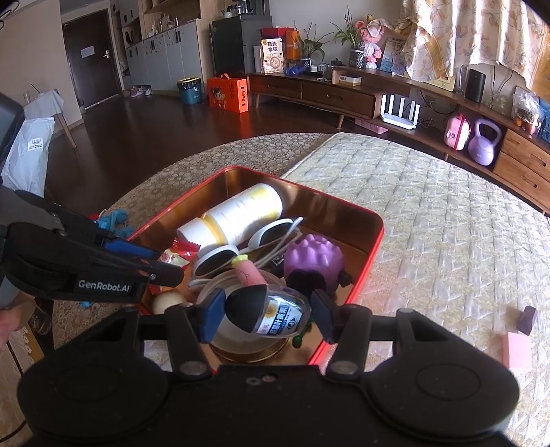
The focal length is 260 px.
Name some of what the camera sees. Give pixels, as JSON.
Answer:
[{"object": "white dish", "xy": [237, 335]}, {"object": "pink block", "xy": [516, 351]}, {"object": "red tin", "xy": [373, 240]}, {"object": "small clear bottle", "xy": [275, 318]}]

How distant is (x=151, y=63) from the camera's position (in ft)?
9.23

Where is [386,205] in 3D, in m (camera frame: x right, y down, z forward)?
(0.157, -0.039, 0.319)

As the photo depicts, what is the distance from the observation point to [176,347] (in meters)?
0.06

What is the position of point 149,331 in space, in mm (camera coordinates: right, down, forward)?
(-43, 35, 80)

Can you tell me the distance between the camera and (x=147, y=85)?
3.21 metres

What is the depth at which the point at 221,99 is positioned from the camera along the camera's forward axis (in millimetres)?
2098

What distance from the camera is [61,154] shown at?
6.918 ft

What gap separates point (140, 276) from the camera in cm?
13.1

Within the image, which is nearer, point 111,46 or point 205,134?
point 205,134

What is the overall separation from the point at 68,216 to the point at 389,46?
1971mm

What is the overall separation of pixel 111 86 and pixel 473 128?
5361 mm

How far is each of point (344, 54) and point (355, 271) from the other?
1975 mm

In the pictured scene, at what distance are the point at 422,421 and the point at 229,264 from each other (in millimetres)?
202

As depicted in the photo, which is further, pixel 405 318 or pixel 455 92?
pixel 455 92

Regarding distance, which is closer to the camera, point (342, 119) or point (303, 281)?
point (303, 281)

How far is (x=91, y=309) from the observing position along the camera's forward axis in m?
0.22

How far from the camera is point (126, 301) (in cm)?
12.2
